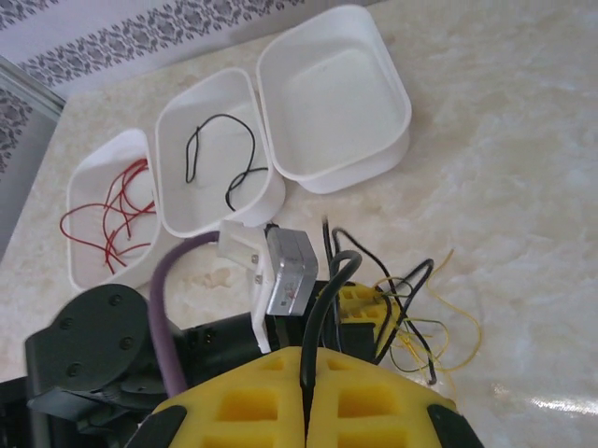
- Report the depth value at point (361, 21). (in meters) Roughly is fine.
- 0.47 m
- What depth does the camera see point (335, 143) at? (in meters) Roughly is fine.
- 0.48 m
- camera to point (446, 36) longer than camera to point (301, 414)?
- yes
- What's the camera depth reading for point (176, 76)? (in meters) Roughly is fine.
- 0.69 m
